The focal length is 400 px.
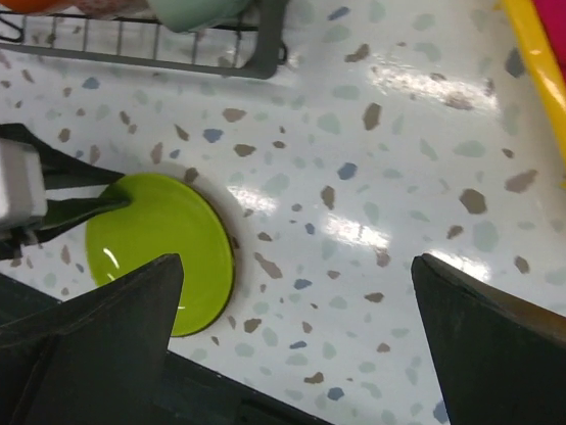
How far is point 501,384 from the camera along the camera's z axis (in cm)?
8.3

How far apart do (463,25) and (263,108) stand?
0.525 feet

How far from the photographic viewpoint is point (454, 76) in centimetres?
28.1

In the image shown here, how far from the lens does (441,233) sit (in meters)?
0.301

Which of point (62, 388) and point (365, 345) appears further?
point (365, 345)

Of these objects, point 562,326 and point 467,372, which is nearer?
point 562,326

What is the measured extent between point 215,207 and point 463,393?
0.938 ft

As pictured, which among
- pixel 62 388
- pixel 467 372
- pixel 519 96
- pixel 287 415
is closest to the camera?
pixel 62 388

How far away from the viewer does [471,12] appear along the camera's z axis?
27.0 centimetres

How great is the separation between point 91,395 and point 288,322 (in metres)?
0.279

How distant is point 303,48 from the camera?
313 millimetres

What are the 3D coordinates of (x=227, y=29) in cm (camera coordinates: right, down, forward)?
(-4.3, -14.2, 31.3)

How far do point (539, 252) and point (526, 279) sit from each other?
0.86 inches

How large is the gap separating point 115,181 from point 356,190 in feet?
0.683

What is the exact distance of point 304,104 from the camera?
1.050 ft

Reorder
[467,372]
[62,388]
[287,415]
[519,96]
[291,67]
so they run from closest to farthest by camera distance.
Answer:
[62,388] < [467,372] < [519,96] < [291,67] < [287,415]

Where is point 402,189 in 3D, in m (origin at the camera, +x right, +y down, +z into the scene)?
(0.092, -0.018, 0.306)

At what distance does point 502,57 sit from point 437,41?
4.5 cm

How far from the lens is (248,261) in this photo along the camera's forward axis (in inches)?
14.18

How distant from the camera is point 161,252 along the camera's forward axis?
15.24 inches

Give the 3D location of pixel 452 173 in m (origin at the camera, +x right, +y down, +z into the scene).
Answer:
(0.125, -0.029, 0.292)

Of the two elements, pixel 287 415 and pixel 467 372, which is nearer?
pixel 467 372

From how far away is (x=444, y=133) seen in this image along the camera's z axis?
0.948 ft
